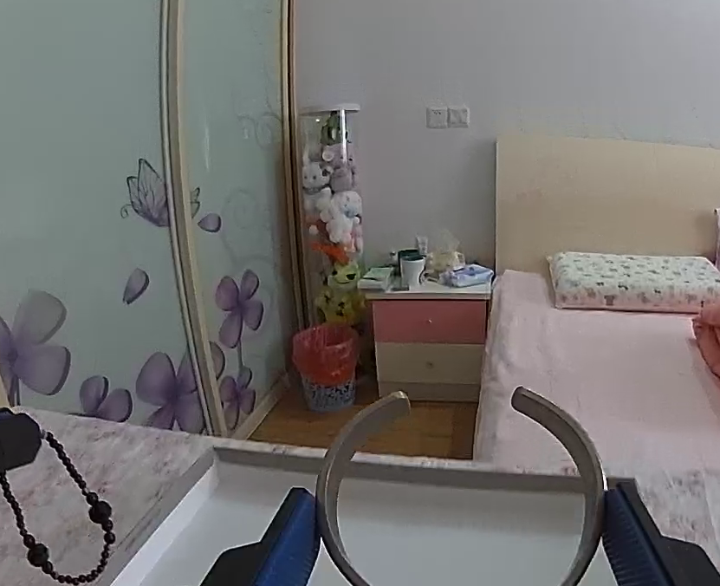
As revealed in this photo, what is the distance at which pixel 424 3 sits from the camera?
203.5cm

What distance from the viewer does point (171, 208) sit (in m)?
1.56

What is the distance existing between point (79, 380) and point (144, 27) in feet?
3.21

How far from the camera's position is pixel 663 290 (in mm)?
1562

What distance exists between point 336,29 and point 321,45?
0.308 ft

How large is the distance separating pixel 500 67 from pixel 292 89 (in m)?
0.90

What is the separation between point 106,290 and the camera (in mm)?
1293

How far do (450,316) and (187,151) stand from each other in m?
1.10

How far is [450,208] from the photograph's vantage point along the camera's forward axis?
2.22m

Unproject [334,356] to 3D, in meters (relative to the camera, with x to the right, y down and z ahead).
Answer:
(-0.096, 0.237, 2.011)

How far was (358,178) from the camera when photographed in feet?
7.53

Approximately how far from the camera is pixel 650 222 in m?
1.91

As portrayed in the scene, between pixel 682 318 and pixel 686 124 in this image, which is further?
pixel 686 124

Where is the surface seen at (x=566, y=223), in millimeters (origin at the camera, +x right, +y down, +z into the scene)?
(809, -293, 2013)

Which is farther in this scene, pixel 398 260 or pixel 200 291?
pixel 398 260

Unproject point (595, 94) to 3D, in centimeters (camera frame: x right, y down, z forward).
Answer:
(91.9, -84.4, 193.4)

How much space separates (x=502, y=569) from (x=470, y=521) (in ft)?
0.17

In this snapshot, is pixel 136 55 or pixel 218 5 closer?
pixel 136 55

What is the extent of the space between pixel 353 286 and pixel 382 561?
1856 mm

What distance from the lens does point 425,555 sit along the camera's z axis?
1.028ft

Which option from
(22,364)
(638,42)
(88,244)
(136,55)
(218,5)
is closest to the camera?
(22,364)

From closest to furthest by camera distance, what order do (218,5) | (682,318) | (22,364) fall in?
(22,364), (682,318), (218,5)

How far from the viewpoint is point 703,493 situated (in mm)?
326
